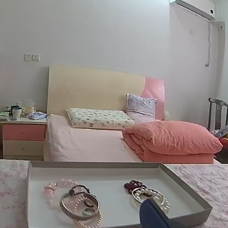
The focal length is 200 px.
**Question:** How far away does the folded salmon quilt @ [170, 140] sit from the point where this was shot? [cm] Format: JSON
**Answer:** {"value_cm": 137}

**Question:** What's the camera depth reading for the bed @ [90, 141]? [cm] Format: JSON
**Answer:** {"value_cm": 160}

**Question:** What's the depth of point [33, 70] in this frame? [cm] Format: JSON
**Answer:** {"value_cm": 215}

**Question:** Give me the direct distance from the folded salmon quilt @ [170, 140] to the bed @ [90, 141]. [cm] Format: JSON
**Answer:** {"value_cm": 63}

**Question:** By what amount is point [56, 114] deeper than point [176, 167]? [cm] Format: JSON
**Answer:** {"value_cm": 164}

